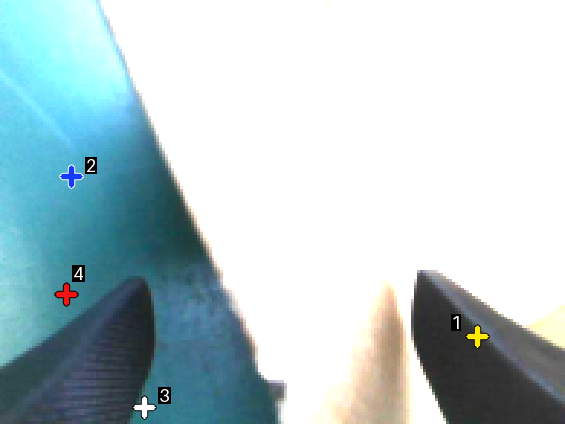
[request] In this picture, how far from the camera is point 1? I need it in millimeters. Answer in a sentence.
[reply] Judging by eye, point 1 is 86 mm from the camera.
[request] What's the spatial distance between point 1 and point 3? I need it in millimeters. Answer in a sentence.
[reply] Taking depth into account, point 1 and point 3 are 139 mm apart.
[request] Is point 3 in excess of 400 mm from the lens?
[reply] Nope.
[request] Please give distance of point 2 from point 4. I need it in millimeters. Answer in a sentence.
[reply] Point 4 lies at a distance from point 2 of about 43 mm.
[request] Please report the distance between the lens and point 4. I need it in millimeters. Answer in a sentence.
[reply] Point 4 lies at roughly 161 mm from the camera.
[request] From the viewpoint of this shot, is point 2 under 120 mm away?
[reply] Nope.
